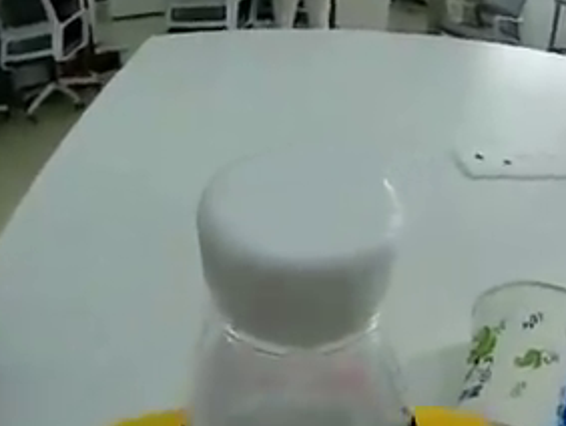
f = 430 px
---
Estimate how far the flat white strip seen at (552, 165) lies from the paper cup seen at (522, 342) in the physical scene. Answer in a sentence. They're about 336 millimetres apart.
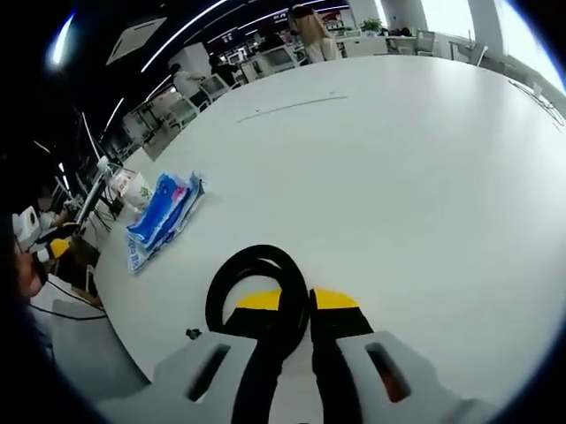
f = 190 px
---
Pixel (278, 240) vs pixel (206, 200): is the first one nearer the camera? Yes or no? Yes
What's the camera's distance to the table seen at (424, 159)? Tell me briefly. Somewhere near 174 millimetres.
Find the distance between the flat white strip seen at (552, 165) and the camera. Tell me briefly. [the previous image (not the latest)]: 413 millimetres from the camera.
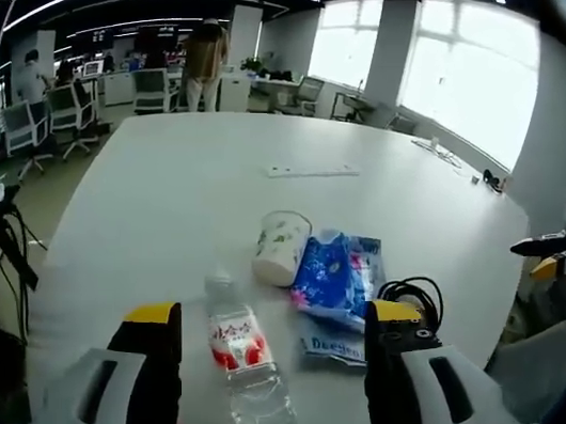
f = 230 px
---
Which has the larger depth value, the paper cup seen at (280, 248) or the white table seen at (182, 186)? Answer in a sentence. The white table is further away.
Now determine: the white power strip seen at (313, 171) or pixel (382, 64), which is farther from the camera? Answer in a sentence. It's pixel (382, 64).
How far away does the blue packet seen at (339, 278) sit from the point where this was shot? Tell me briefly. Looks like 259 millimetres.
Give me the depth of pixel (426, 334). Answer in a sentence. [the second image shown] It's 81 millimetres away.
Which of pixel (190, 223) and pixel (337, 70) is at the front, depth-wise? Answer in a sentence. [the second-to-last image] The closer one is pixel (190, 223).
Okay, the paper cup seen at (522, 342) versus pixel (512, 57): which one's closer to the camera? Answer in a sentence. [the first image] The paper cup seen at (522, 342) is the nearer one.
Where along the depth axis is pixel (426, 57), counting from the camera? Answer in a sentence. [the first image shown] I'd say 729 millimetres.
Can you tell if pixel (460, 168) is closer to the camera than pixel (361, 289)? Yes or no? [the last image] No
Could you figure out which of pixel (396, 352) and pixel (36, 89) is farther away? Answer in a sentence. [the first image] My answer is pixel (36, 89).
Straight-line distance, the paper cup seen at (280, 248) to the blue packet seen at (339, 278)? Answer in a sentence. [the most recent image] I'd say 83 millimetres.
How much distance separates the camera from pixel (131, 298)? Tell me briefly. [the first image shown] Approximately 270 millimetres.
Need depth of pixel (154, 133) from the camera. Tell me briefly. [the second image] Roughly 4045 millimetres.
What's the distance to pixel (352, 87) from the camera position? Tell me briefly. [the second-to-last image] 371 millimetres or so.
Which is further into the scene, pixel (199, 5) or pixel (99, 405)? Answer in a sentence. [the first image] Pixel (199, 5) lies farther out.
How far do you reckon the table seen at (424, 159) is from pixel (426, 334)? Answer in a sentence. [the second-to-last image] I'd say 183 millimetres.
